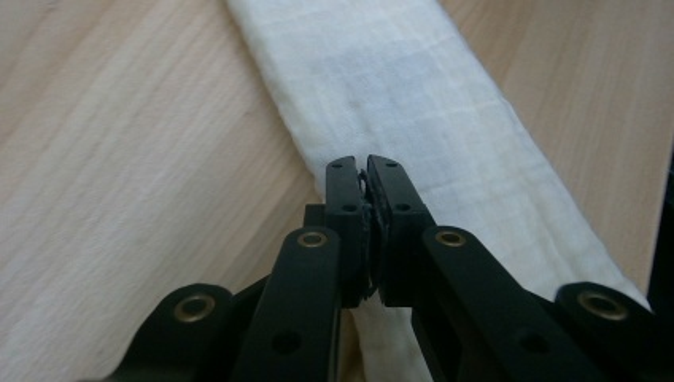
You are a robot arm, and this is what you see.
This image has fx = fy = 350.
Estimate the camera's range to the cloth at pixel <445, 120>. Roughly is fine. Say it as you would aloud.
Twelve centimetres

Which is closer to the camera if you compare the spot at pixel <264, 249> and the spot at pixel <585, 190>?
The spot at pixel <264, 249>

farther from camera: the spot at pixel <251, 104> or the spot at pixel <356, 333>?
The spot at pixel <251, 104>

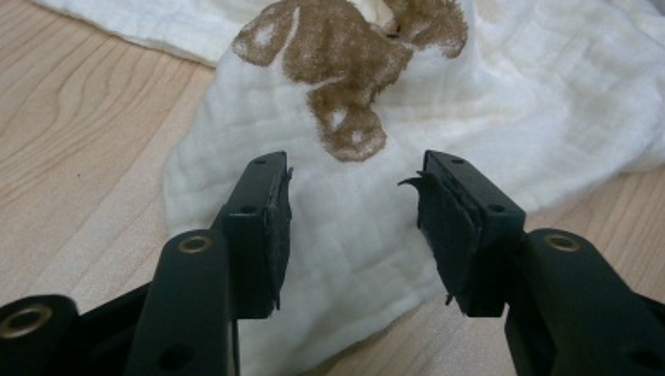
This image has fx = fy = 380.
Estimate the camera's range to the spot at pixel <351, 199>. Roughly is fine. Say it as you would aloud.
Eleven centimetres

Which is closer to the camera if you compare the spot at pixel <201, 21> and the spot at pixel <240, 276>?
The spot at pixel <240, 276>

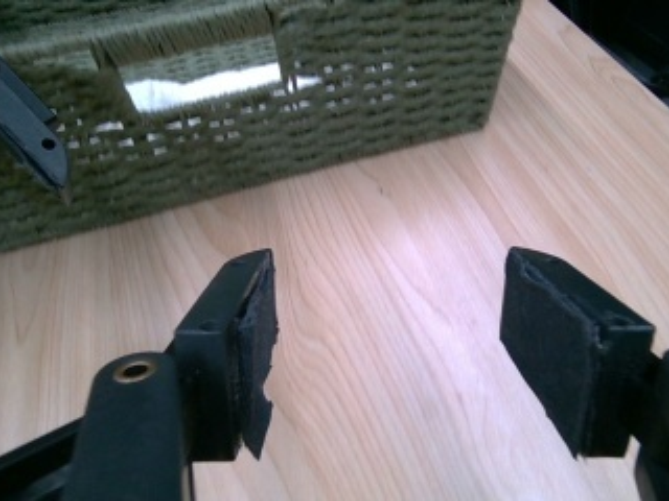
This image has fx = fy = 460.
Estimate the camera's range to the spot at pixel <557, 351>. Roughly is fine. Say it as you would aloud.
Eight centimetres

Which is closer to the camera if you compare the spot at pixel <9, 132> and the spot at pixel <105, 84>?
The spot at pixel <9, 132>

